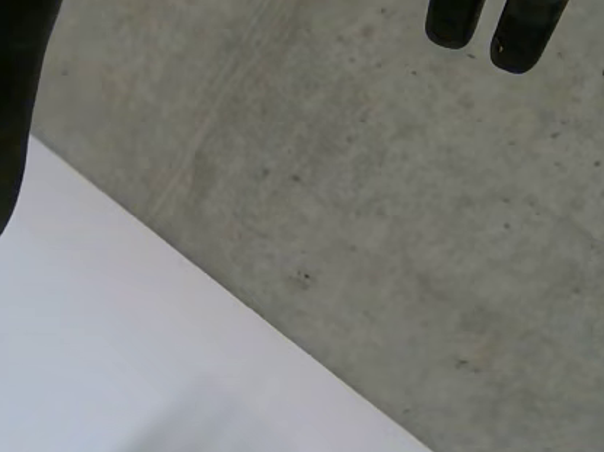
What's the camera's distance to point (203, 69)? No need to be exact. 69 cm, roughly.
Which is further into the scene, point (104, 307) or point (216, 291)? Looks like point (216, 291).
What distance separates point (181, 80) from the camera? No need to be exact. About 71 cm.
